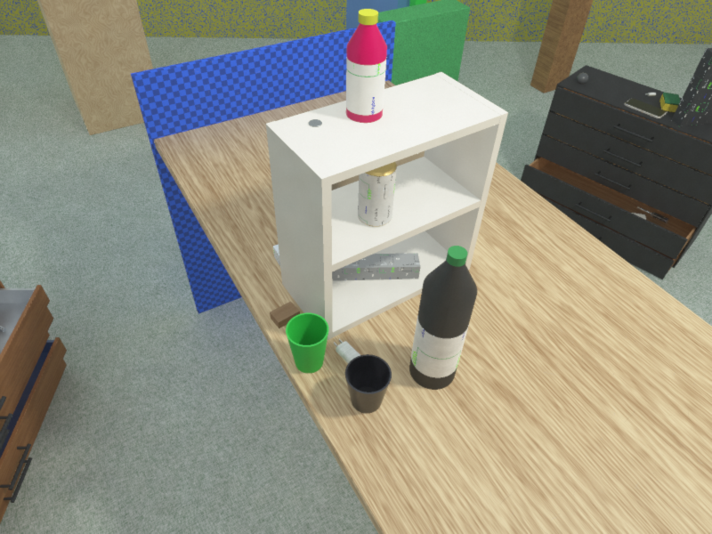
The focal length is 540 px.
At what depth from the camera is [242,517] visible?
62.71 inches

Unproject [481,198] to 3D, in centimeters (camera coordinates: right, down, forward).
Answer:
(25.0, -13.8, 108.0)

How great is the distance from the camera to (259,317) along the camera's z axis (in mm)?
1120

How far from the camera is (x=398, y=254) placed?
1.182 m

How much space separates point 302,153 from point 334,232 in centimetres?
19.7

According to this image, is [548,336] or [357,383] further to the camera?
[548,336]

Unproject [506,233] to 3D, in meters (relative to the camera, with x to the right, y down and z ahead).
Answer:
(0.370, -0.082, 1.327)

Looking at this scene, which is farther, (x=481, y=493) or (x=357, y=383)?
(x=357, y=383)

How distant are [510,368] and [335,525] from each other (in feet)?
2.807

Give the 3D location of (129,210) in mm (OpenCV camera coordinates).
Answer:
(-1079, -269, 2576)

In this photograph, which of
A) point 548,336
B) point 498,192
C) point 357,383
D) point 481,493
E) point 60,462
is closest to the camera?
point 481,493

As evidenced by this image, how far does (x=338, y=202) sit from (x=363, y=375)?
338 millimetres

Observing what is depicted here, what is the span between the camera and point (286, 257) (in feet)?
3.585

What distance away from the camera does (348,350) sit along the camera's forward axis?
3.422 ft

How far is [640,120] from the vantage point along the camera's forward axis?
215.8 centimetres

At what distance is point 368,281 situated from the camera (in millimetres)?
1177

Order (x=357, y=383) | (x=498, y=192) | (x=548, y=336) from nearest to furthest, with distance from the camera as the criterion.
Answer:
(x=357, y=383), (x=548, y=336), (x=498, y=192)

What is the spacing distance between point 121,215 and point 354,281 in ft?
5.841

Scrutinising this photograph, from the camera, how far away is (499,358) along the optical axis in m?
1.062

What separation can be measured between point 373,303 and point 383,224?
196mm

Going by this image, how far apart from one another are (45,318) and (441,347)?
138.0 cm

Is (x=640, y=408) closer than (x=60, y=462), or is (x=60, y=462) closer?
(x=640, y=408)

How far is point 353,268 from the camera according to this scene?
3.777 feet
